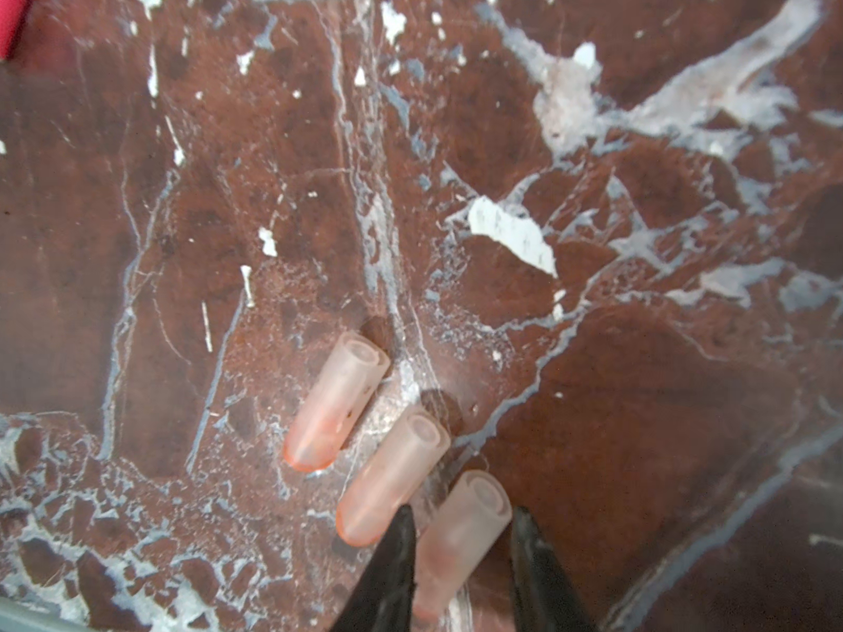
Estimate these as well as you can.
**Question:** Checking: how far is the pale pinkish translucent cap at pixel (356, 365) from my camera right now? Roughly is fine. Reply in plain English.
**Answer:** From where the picture was taken, the pale pinkish translucent cap at pixel (356, 365) is about 9cm away.

